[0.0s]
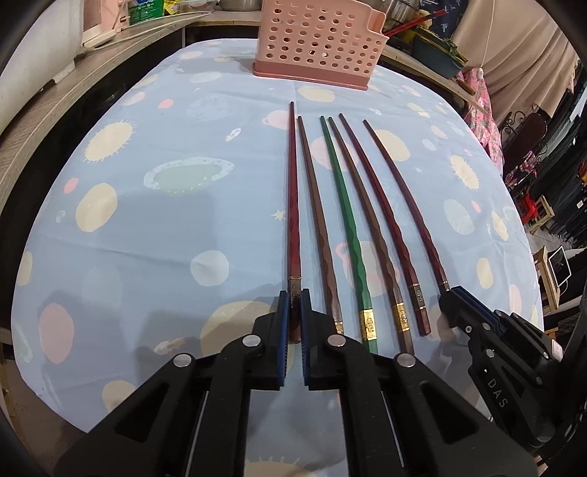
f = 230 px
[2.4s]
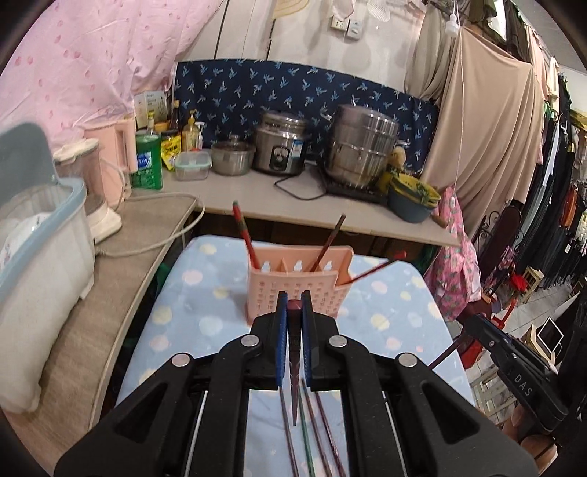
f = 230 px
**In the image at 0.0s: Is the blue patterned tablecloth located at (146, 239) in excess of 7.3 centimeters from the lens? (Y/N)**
Y

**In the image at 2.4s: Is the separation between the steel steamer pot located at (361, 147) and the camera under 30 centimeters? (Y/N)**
N

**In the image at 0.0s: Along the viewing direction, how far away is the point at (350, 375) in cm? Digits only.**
5.6

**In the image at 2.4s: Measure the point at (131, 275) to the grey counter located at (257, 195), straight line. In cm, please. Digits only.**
50.6

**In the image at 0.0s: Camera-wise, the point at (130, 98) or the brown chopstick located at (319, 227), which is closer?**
brown chopstick located at (319, 227)

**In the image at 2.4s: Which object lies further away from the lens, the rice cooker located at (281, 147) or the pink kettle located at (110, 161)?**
rice cooker

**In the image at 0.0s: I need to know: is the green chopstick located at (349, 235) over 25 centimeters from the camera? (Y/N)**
N

